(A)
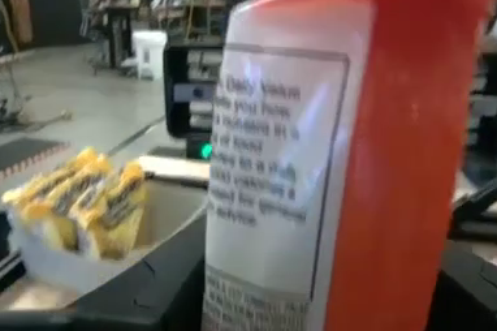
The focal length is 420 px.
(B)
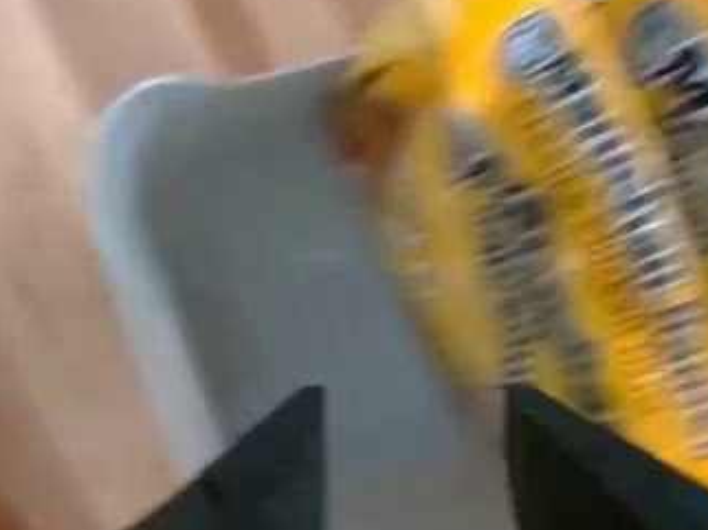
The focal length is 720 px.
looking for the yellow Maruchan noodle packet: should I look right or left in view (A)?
left
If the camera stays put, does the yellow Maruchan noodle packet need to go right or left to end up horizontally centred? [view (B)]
left
